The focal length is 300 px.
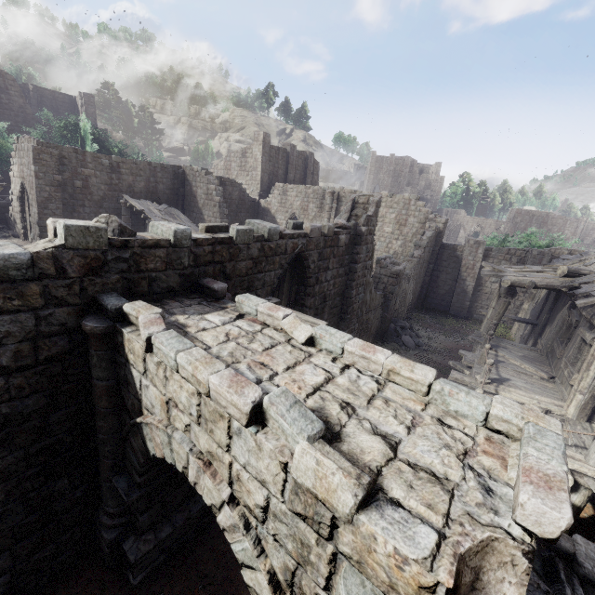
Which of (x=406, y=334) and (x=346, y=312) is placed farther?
(x=406, y=334)

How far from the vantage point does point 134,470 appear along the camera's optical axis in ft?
15.7

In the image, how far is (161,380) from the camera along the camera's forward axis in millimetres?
3627

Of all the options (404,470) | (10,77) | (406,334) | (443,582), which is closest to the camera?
(443,582)

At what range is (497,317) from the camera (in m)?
12.7

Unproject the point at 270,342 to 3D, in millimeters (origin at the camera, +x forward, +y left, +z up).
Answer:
(4266, 393, -647)

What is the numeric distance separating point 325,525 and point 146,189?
2691 cm

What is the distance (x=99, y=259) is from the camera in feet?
14.5

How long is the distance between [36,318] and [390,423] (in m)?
4.64

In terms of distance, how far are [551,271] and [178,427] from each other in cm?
1565

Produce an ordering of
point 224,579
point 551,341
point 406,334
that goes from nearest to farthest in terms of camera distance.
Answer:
point 224,579
point 551,341
point 406,334

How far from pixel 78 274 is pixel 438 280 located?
26.0m

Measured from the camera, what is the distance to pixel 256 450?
2.64 meters

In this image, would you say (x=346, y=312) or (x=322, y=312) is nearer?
(x=322, y=312)

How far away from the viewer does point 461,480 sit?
2.40m

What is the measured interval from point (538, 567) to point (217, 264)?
6125 mm

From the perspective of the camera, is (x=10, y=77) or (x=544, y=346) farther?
(x=10, y=77)

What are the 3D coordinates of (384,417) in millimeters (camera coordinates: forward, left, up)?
(3014, -881, -1220)

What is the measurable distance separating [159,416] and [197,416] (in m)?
0.99

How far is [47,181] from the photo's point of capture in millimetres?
18484

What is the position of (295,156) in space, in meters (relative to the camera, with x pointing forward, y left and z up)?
(37.00, 0.29, 17.52)

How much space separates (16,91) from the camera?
31359mm

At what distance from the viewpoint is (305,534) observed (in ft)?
7.93
